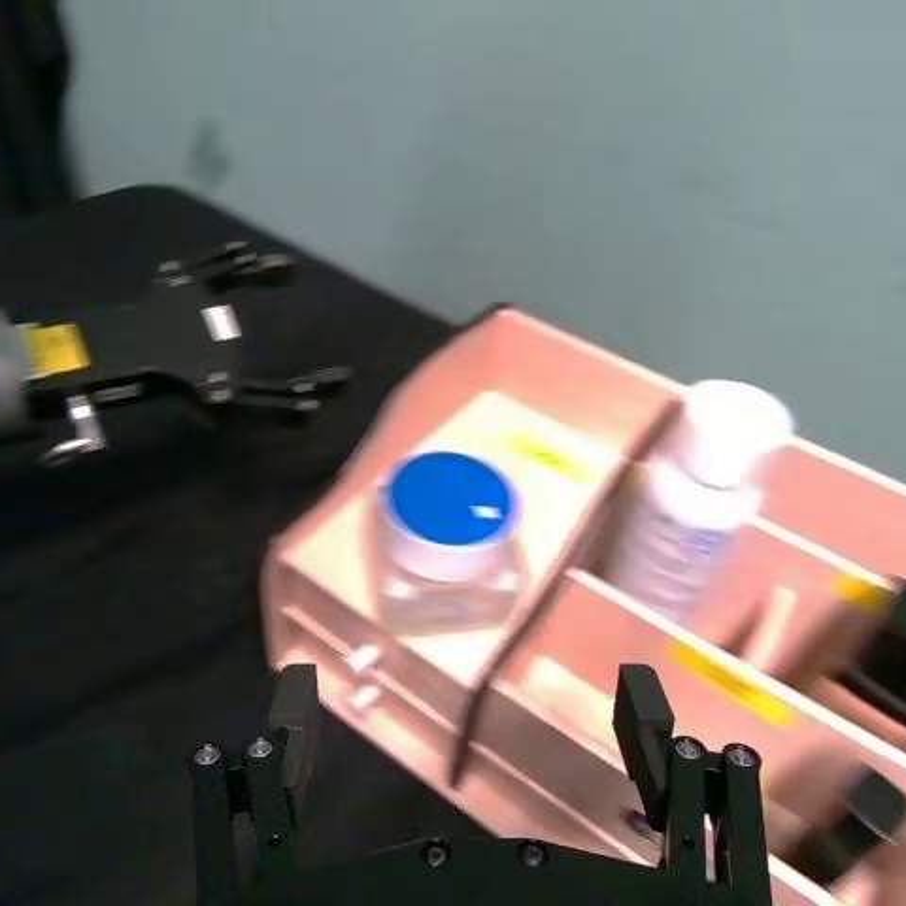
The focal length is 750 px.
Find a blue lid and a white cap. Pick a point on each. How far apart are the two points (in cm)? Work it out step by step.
Blue lid: at (450, 520), depth ~ 28.0 cm
White cap: at (729, 427), depth ~ 25.9 cm
Offset in the image plane ~ 10.3 cm
Depth offset = 28.0 - 25.9 = 2.1 cm
Distance = sqrt(offset in the image plane**2 + depth offset**2) = sqrt(10.3**2 + 2.1**2) = 10.5 cm
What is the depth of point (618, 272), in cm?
53.8
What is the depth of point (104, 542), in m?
0.43
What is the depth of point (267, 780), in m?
0.13
